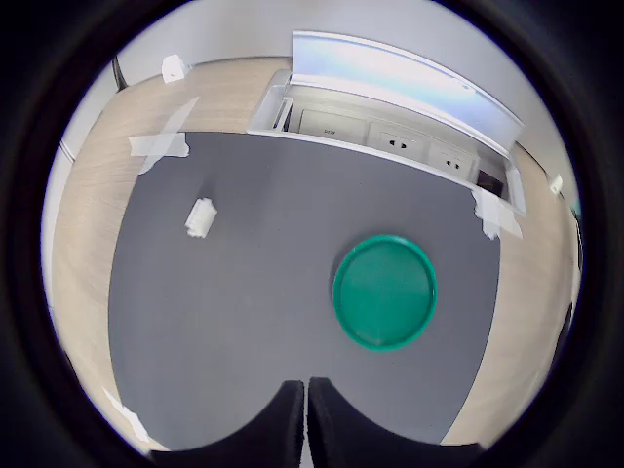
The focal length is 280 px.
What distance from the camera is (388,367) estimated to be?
7.54 inches

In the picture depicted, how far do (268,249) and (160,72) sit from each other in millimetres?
358

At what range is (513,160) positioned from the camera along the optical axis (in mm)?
256

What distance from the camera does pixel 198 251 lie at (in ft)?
0.69

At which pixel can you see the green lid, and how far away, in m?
(385, 290), 0.205 m

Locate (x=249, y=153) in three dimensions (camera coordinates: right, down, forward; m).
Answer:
(-0.059, -0.080, 0.232)

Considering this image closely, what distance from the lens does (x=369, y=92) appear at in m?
0.27

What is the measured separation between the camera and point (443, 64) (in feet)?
0.65

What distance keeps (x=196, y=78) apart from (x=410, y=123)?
29.2 cm

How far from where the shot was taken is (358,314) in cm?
20.1

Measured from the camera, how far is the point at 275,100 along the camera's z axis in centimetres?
26.1

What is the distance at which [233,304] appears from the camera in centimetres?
20.0

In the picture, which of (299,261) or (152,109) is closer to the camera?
(299,261)

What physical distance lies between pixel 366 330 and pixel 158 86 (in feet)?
1.42

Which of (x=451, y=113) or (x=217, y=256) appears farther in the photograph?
(x=451, y=113)

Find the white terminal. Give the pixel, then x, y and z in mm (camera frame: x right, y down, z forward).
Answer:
(199,215), at (-91, -20, 201)

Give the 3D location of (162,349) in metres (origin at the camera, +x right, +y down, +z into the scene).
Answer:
(-0.136, 0.097, 0.185)

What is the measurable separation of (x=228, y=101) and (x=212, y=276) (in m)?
0.19
